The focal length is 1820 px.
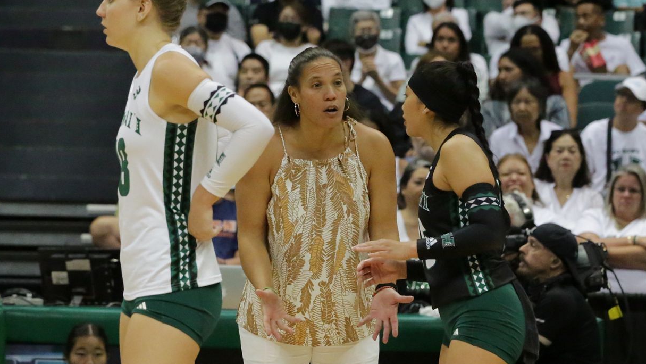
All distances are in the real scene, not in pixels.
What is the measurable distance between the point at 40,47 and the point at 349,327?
1274 centimetres

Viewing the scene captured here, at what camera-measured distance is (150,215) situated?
5721mm

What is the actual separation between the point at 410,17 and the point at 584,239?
884cm

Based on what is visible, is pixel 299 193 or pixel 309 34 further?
pixel 309 34

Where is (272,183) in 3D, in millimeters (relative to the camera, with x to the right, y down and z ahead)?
(-188, 7, 6766)

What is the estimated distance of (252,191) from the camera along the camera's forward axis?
6.73m

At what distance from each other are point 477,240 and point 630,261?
19.9 feet

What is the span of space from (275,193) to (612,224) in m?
6.51

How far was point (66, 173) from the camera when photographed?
1677 cm

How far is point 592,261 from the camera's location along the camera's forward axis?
34.1 ft

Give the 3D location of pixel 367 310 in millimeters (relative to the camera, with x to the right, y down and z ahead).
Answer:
(166, 484, 6859)

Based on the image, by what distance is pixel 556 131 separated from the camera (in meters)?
14.2

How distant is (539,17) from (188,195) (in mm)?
13478

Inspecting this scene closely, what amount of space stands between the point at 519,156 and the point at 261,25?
241 inches

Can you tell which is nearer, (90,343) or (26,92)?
(90,343)

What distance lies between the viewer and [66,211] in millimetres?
16102

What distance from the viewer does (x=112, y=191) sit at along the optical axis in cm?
1643

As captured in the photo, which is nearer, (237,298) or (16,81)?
(237,298)

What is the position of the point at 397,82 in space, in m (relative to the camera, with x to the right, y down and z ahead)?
(0.74, -0.98, 17.98)

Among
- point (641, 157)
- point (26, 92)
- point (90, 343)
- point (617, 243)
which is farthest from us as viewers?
point (26, 92)

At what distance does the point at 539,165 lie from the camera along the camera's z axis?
1431 cm

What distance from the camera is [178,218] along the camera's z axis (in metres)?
5.74

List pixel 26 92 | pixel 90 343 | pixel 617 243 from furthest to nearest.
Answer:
1. pixel 26 92
2. pixel 617 243
3. pixel 90 343
